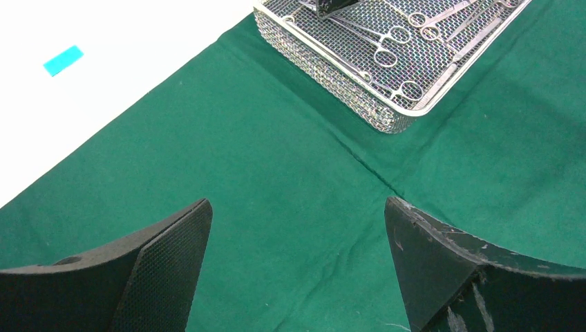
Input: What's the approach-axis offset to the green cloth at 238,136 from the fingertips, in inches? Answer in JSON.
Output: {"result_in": 7.0}
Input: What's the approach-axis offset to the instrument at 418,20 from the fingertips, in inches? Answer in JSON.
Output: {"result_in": 13.6}
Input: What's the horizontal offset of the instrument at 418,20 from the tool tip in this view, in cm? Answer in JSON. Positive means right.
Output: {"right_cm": 16.9}
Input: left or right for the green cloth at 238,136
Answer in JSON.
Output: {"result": "left"}
